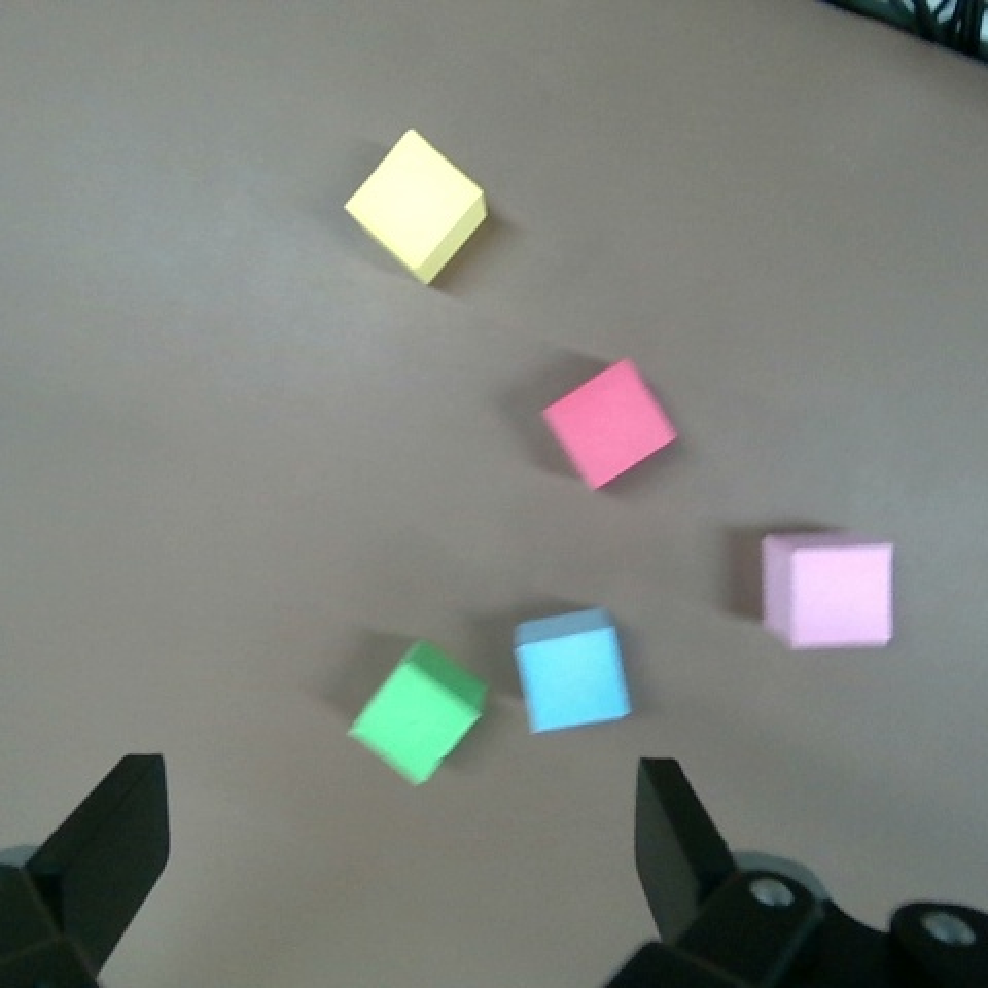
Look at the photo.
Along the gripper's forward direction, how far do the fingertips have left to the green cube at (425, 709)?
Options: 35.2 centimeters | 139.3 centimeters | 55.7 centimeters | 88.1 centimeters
35.2 centimeters
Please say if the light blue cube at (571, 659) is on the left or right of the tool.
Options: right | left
right
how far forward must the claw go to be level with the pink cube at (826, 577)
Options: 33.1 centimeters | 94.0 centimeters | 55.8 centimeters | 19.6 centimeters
33.1 centimeters
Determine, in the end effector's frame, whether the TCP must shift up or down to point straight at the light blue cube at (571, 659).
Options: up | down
down
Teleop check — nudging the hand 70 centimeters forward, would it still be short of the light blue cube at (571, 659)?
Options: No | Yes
No
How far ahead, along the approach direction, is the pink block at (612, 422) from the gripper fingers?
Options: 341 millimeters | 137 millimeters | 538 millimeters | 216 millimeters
341 millimeters
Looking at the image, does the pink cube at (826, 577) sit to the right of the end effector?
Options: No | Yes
Yes
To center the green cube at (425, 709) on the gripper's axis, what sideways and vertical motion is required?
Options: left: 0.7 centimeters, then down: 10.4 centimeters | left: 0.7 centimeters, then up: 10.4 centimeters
left: 0.7 centimeters, then down: 10.4 centimeters
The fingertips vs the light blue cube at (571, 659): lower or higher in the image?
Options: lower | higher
lower
